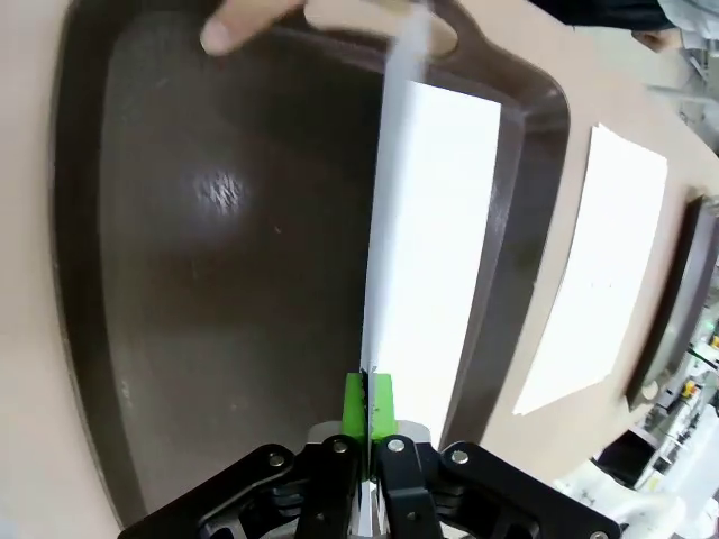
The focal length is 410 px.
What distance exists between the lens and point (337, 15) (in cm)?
16.6

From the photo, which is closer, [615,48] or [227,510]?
[227,510]

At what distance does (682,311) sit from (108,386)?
891 millimetres

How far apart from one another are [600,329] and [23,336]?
538 mm

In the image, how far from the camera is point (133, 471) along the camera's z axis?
0.649 ft

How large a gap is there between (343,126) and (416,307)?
0.403ft

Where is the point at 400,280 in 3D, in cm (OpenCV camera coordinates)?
(2.6, 0.4, 24.3)

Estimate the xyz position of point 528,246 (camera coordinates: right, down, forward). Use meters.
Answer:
(0.120, -0.019, 0.268)

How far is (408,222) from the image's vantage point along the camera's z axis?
0.231 m

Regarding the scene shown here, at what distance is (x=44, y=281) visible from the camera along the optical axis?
15.3cm

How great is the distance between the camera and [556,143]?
242mm

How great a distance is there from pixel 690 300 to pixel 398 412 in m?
0.733

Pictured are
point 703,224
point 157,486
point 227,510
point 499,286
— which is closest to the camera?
point 227,510

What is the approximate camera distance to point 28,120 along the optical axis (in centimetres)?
12.6

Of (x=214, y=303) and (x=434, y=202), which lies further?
(x=434, y=202)

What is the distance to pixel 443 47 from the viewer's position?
0.193 metres

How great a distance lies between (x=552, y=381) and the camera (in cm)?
40.5

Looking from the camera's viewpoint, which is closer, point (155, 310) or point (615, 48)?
point (155, 310)

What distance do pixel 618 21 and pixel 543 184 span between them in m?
0.332

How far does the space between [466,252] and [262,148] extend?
14.9cm

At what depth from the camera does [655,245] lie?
442 millimetres

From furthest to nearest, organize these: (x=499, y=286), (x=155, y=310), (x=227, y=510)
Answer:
(x=499, y=286) > (x=155, y=310) > (x=227, y=510)

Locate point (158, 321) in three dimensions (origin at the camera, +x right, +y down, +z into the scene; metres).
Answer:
(-0.098, 0.024, 0.183)
